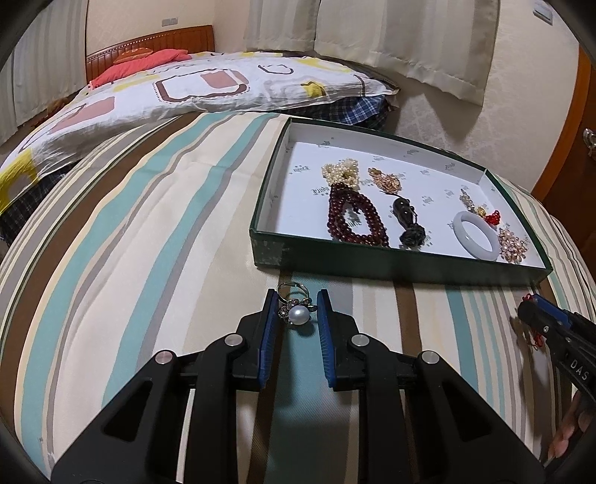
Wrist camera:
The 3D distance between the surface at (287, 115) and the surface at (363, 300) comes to 16.0 in.
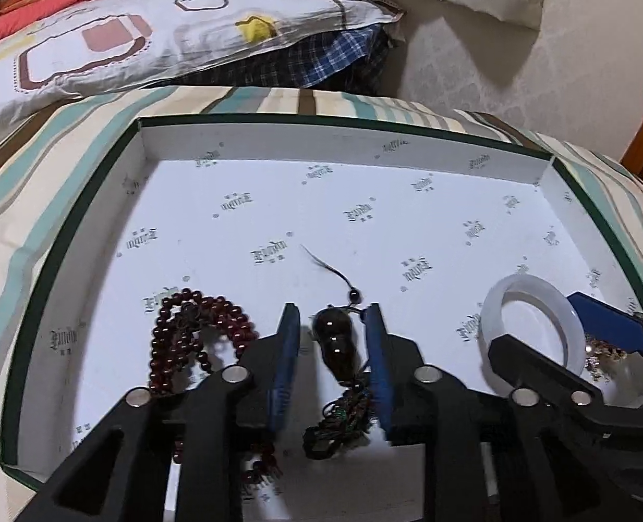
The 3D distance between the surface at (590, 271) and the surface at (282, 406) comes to 9.2 in.
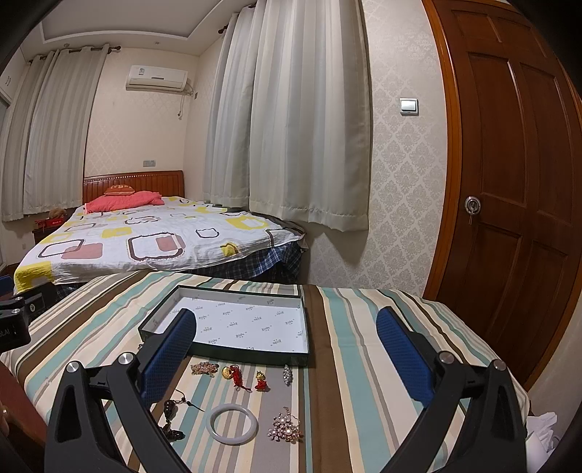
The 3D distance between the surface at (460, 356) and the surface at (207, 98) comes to 115.6 in.
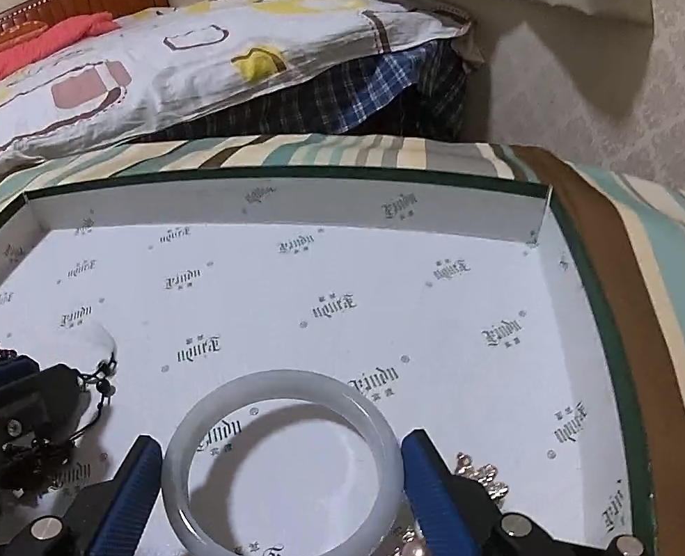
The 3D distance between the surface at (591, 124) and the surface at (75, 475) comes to 33.6 in.
